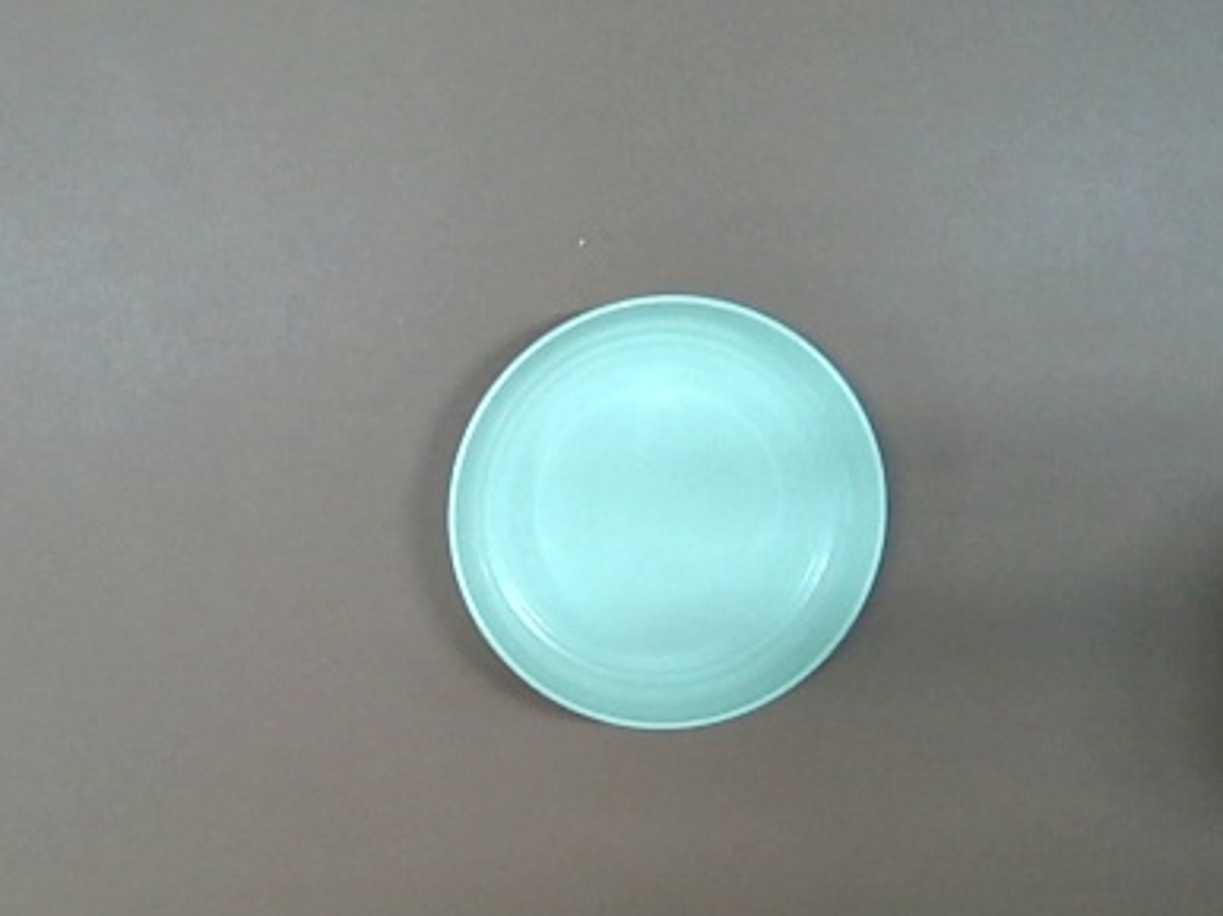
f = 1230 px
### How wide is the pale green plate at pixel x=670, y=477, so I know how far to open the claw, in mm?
About 184mm

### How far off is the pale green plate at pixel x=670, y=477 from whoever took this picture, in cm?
About 53.5cm

